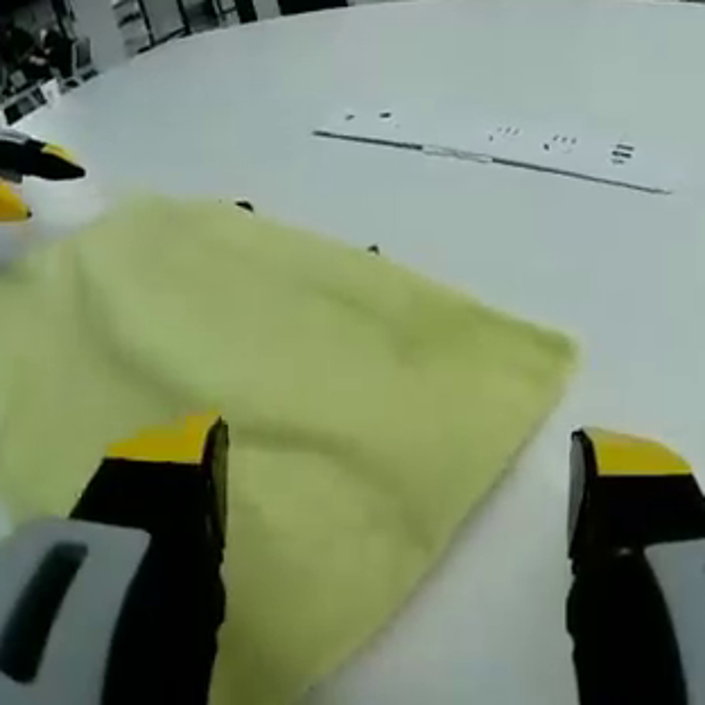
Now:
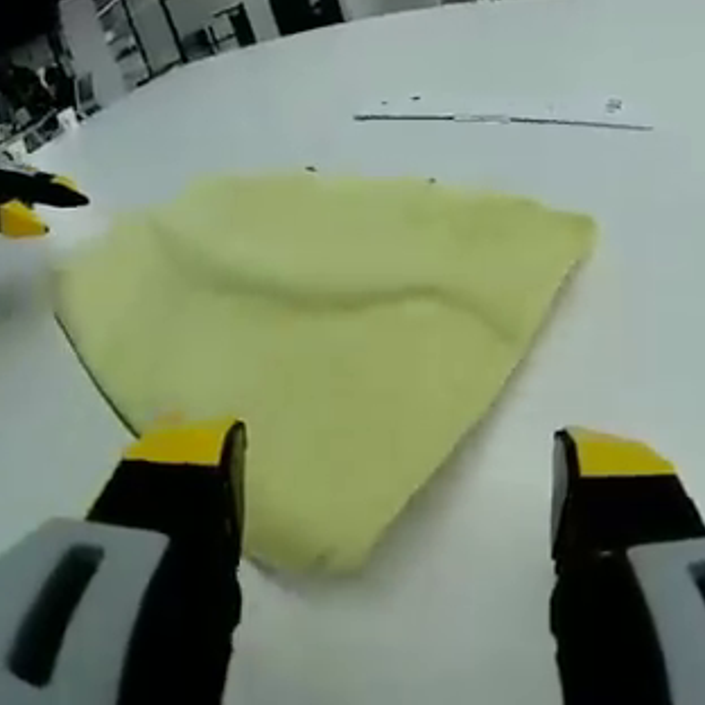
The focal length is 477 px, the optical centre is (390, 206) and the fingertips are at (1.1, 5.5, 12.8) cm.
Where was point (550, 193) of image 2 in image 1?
[527, 262]
